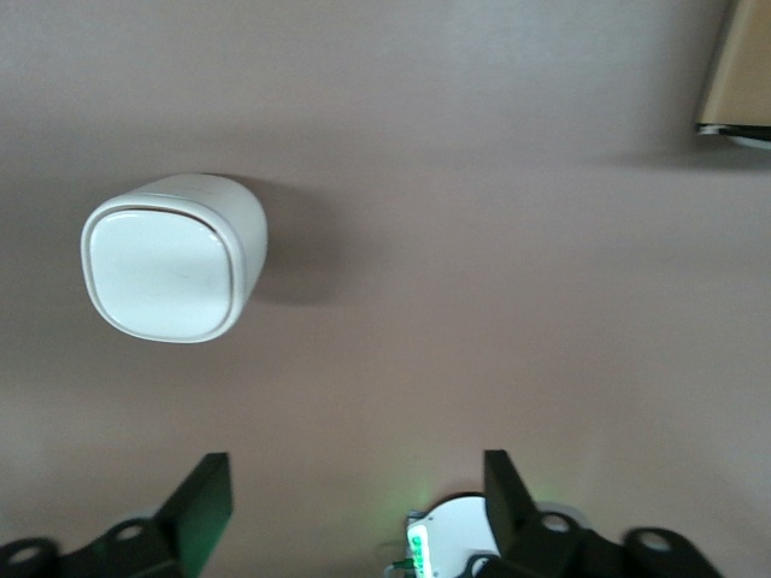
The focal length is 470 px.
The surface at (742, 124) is 2.6 cm above the work surface.
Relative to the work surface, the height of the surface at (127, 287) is 13.6 cm.
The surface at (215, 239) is 13.5 cm above the work surface.
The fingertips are 37.7 cm off the work surface.
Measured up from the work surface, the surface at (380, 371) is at 0.0 cm.
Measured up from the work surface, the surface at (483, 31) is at 0.0 cm.
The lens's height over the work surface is 49.5 cm.
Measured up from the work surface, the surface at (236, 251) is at 13.0 cm.
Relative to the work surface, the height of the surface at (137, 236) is 13.6 cm.
